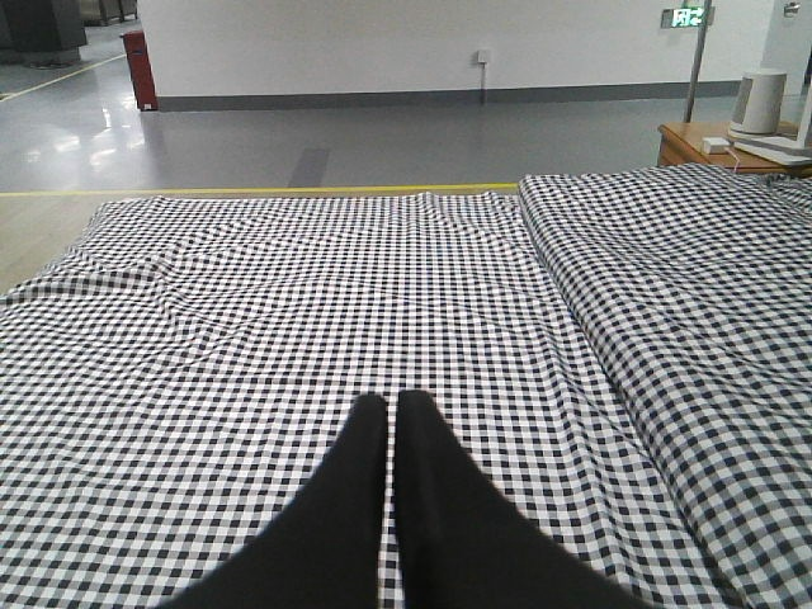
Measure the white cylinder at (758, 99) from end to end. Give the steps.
Actual size ≈ 18.4 cm
Edge pixels: (753, 133), (764, 68)
Size in pixels = sqrt((764 - 753)^2 + (133 - 68)^2) = 66 px
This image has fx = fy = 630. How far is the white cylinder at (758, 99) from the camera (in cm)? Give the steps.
Distance = focal length * actual size / size in pixels = 630 * 18.4 / 66 = 175.6 cm
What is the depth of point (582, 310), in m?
0.967
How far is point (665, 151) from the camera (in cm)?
202.3
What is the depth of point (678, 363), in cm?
76.1
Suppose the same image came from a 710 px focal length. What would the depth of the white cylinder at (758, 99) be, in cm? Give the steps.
Distance = focal length * actual size / size in pixels = 710 * 18.4 / 66 = 197.9 cm
